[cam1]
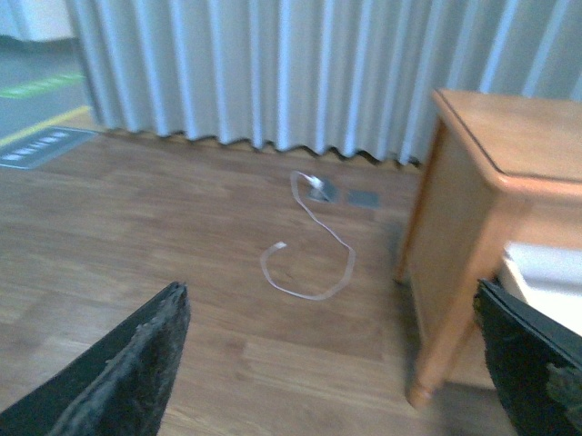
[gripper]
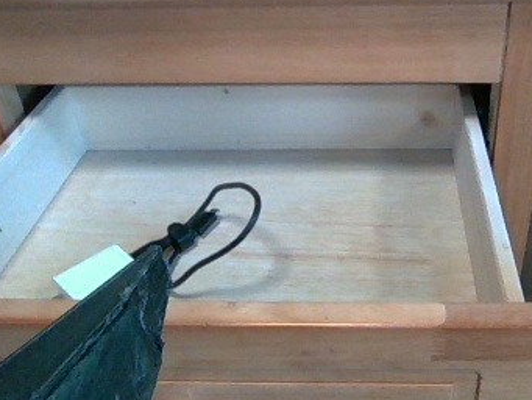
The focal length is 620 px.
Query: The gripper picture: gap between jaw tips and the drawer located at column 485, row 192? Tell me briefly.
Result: The distance separating the drawer located at column 485, row 192 from the fingertips is 30.8 centimetres.
